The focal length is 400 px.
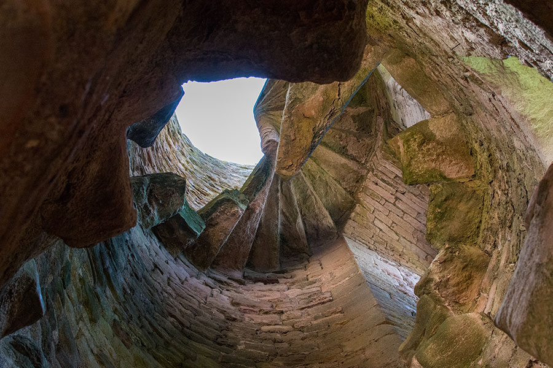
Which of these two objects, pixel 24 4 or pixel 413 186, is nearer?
pixel 24 4

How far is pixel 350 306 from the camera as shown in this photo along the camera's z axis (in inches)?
146

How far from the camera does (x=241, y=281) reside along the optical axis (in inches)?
195

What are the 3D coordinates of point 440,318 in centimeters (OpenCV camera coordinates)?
(105, 86, 255)

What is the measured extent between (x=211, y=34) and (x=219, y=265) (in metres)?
4.17

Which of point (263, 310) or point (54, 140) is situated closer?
point (54, 140)

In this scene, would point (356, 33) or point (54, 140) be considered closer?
point (54, 140)

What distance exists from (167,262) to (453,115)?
3141mm

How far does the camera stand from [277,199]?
6234 mm

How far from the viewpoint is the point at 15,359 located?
1.78 meters

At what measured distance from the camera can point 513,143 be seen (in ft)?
6.67

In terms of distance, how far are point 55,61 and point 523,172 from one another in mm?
2107

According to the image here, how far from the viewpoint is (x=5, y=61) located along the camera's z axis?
926mm

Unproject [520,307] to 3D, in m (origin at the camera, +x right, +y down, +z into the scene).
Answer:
(0.72, 0.36, 1.17)

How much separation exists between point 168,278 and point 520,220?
3.17 meters

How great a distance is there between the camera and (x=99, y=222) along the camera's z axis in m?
1.40

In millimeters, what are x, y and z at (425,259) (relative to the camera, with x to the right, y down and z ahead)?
(2004, 1020, 5359)

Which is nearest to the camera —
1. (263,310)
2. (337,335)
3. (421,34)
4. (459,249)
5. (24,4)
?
(24,4)

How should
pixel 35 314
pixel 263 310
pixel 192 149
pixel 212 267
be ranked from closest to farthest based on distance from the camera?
1. pixel 35 314
2. pixel 263 310
3. pixel 212 267
4. pixel 192 149

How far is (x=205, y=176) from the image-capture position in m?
7.18

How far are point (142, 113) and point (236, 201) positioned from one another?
3.76m

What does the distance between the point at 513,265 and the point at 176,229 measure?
3.36 meters

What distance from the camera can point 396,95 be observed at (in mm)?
5828
